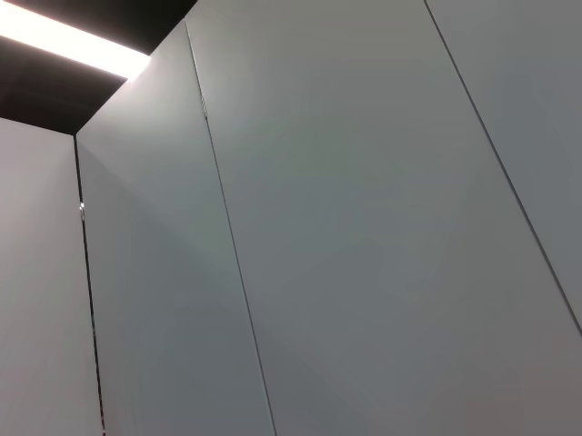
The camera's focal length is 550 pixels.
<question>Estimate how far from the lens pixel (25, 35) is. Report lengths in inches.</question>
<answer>82.5 inches or so.</answer>
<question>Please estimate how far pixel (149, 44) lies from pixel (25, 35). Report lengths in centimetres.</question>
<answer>Around 79.5 centimetres, point to point.</answer>
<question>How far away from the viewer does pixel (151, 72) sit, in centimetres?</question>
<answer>The camera is 106.1 centimetres from pixel (151, 72).</answer>
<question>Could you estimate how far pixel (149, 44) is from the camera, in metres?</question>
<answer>Close to 2.813 metres.</answer>
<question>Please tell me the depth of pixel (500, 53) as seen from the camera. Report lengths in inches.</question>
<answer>Estimated at 22.8 inches.</answer>
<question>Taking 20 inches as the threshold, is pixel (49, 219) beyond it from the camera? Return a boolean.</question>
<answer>True</answer>
